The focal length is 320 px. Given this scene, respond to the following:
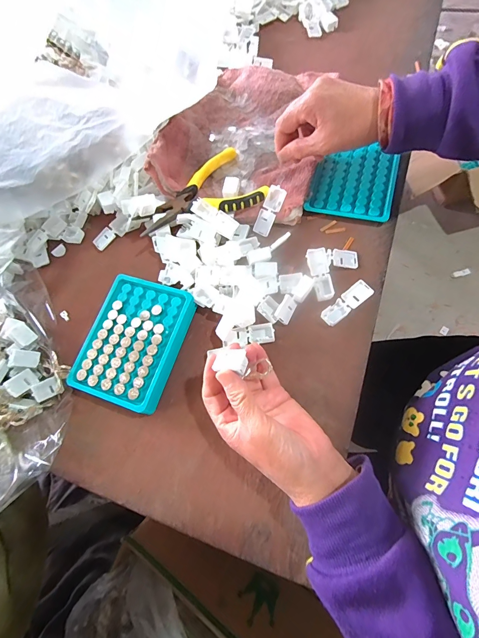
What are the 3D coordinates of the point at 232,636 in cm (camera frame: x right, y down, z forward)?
(-1.0, 44.7, 45.8)

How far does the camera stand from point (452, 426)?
266 millimetres

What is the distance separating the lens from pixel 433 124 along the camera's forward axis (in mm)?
290

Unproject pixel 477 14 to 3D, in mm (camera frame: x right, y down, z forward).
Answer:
(1017, -1299, 1387)

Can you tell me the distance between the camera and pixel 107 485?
326mm

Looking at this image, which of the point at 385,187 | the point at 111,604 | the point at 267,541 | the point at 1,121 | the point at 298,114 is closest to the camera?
the point at 1,121

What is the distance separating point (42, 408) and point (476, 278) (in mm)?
1258

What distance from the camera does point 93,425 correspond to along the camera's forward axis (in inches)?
13.74

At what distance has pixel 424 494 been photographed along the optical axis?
260 mm

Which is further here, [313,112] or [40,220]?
[40,220]

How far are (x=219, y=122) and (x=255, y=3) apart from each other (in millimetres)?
239

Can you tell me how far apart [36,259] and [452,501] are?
0.506 m

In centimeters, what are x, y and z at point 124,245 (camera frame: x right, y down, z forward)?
(-14.7, -9.4, 41.6)

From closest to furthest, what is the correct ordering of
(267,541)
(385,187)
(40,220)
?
(267,541), (385,187), (40,220)

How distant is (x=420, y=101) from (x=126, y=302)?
1.117 ft

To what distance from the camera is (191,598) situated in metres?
0.477

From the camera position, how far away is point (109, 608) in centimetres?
53.8

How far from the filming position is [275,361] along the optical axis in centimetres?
33.6

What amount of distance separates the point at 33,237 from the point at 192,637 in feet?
1.906

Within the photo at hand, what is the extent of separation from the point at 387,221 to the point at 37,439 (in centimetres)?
45.3

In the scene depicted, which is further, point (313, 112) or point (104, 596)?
point (104, 596)

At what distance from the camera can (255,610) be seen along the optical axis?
48.2cm

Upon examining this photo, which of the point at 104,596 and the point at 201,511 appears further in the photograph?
the point at 104,596
